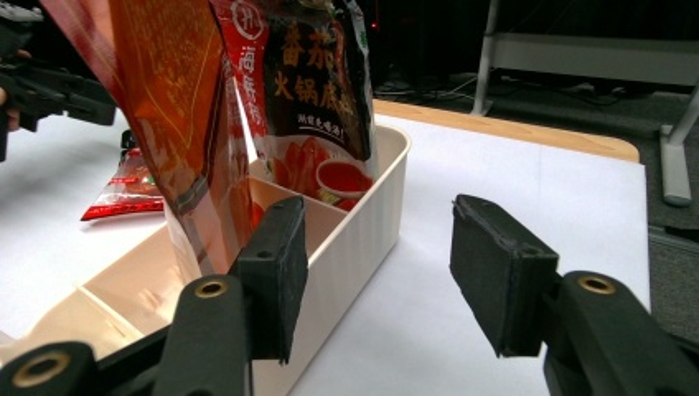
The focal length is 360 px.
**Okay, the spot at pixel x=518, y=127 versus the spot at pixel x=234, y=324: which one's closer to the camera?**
The spot at pixel x=234, y=324.

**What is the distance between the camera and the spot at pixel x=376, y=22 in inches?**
~78.9 in.

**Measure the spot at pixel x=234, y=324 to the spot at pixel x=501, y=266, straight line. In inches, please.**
~2.1 in.

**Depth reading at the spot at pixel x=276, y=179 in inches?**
~11.1 in.

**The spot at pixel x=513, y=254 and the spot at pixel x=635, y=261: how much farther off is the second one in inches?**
~7.6 in.

